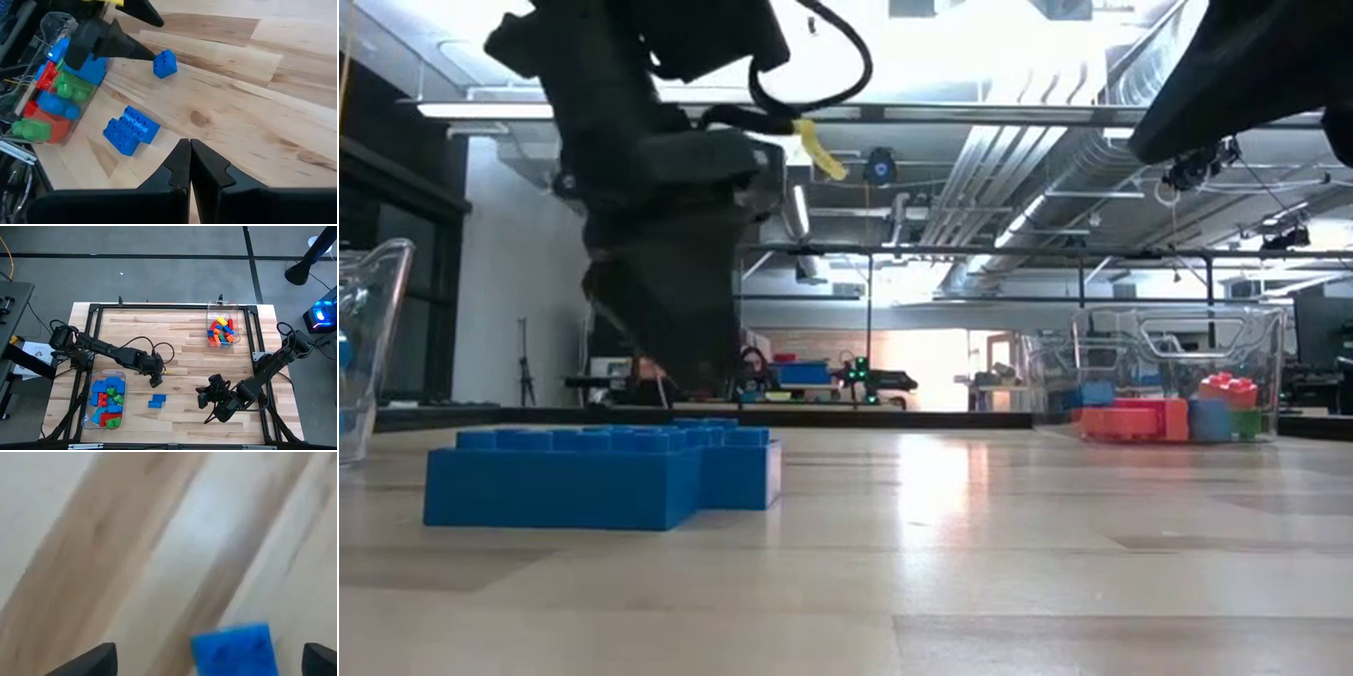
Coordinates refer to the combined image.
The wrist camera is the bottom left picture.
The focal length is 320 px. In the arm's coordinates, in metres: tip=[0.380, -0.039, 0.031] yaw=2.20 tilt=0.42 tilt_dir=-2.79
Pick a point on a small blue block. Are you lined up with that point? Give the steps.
Small blue block: at (236, 665)
Spot straight below the gripper: (200, 652)
Offset right in the image ≈ 0.014 m
Offset up in the image ≈ -0.006 m
Image right, in the arm's axes = (cos(yaw), sin(yaw)) = (cos(2.20), sin(2.20)) = (-0.589, 0.808)
Image up, in the arm's axes = (-sin(yaw), cos(yaw)) = (-0.808, -0.589)
Move = offset right * image right + offset up * image up = 0.014 * (-0.589, 0.808) + (-0.006) * (-0.808, -0.589) = (-0.003, 0.015) m
Target = tip + move = (0.380, -0.039) + (-0.003, 0.015) = (0.377, -0.024) m
Distance to move = sqrt((-0.003)^2 + 0.015^2) = 0.015 m
Lined up (within 0.02 m)? 0.015 < 0.02, so yes
